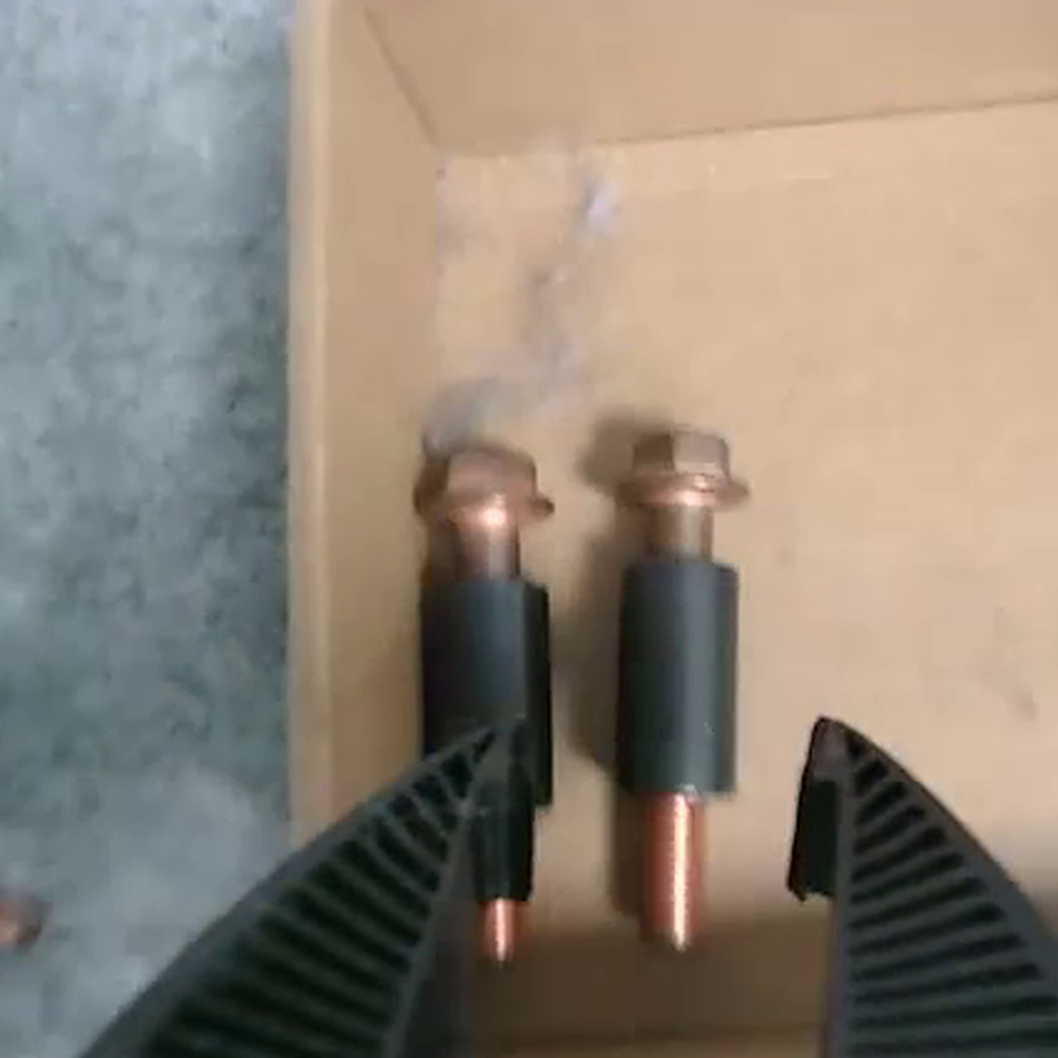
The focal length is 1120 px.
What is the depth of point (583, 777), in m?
0.183
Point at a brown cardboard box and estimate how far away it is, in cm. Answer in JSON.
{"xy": [1001, 237], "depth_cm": 19.8}
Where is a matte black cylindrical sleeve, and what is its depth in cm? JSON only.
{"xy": [680, 603], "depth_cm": 17.4}
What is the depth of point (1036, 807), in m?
0.176
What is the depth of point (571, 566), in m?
0.191
